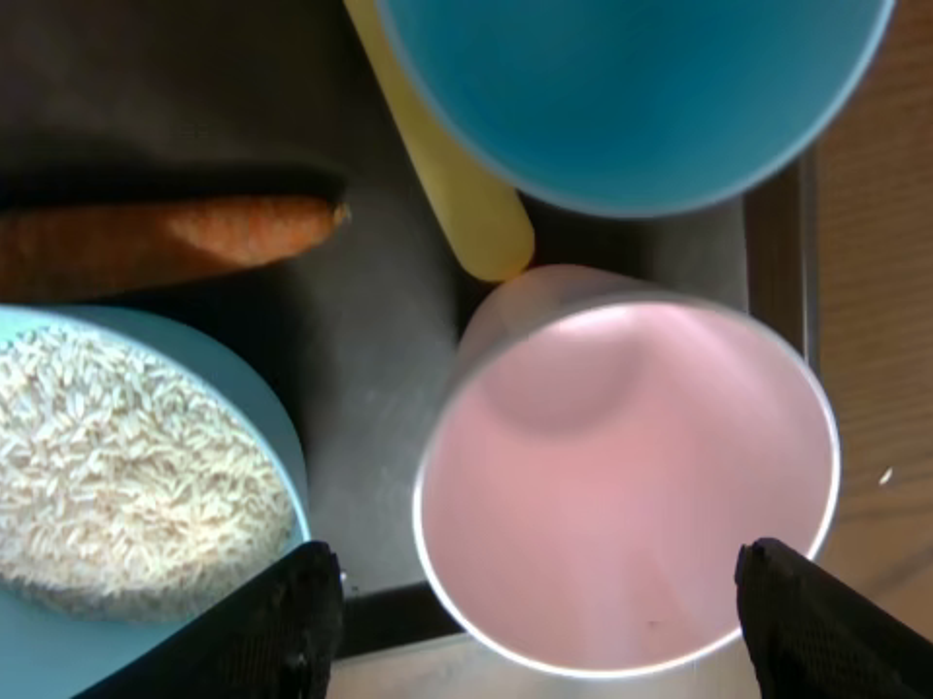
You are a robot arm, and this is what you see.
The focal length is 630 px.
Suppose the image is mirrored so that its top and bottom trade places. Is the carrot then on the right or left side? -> left
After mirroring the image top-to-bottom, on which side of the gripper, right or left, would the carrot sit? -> left
